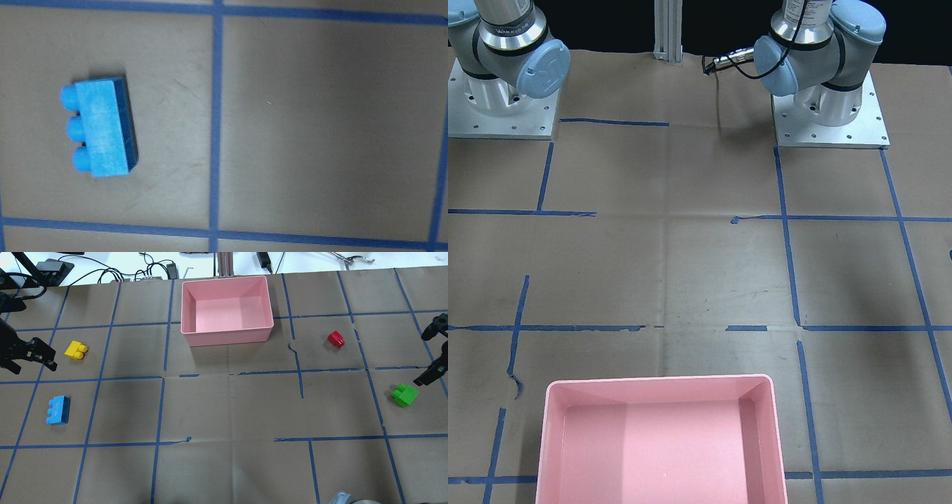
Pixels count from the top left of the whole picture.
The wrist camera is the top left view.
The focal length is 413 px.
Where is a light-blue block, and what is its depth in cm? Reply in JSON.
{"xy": [103, 127], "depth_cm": 40.6}
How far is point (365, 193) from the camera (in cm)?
44.5
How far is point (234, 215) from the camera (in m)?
0.454
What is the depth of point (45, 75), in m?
0.426
